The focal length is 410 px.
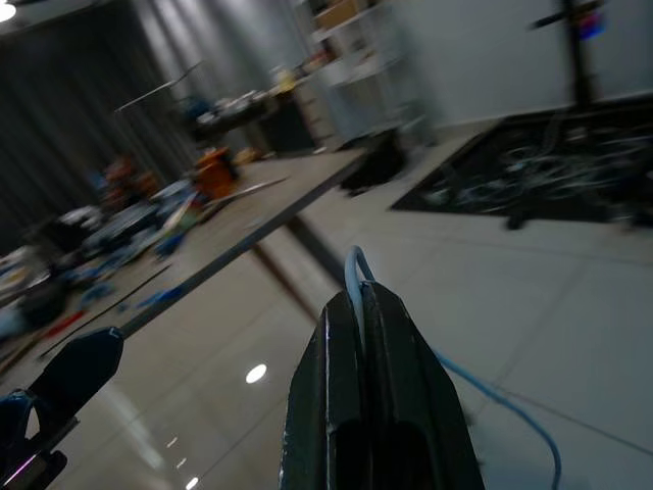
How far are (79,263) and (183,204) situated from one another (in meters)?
0.295

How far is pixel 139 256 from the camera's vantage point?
912 millimetres

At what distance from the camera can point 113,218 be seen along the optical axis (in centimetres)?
106.6

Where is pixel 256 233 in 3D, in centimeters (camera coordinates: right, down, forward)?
(-11.9, -1.1, 70.3)

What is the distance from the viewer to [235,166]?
1.063m

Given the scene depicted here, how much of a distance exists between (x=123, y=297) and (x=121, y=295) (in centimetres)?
2.4

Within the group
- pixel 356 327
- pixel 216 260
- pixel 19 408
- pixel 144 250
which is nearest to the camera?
pixel 356 327

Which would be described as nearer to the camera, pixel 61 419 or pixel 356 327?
pixel 356 327

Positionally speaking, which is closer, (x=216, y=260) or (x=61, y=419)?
(x=61, y=419)

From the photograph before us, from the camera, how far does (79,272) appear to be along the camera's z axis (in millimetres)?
963

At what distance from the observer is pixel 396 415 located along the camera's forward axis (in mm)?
66

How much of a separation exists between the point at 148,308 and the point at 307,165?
457 millimetres

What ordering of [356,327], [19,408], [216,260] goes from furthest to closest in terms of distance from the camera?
[216,260] → [19,408] → [356,327]

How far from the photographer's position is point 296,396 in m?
0.076

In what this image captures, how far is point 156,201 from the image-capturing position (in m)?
1.031

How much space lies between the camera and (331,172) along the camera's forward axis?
78.2 cm

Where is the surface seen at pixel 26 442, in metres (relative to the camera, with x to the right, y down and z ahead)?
(-0.167, 0.113, 0.230)

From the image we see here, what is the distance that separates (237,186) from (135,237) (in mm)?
269

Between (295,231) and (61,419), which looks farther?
(295,231)

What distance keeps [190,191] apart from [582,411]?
1003 millimetres

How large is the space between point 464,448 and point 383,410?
0.045ft

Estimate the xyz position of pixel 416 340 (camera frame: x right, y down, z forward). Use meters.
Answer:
(0.018, 0.020, 0.081)

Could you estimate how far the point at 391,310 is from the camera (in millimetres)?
90
